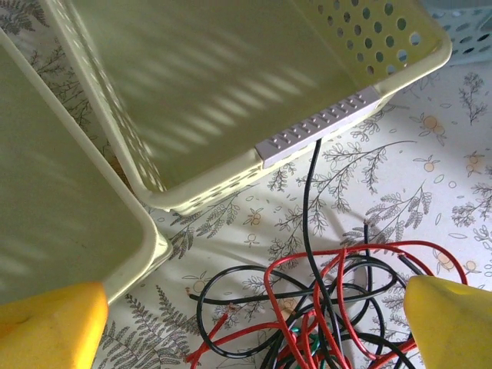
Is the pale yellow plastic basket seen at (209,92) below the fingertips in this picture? no
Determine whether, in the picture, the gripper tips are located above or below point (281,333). above
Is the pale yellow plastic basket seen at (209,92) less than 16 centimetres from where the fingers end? no
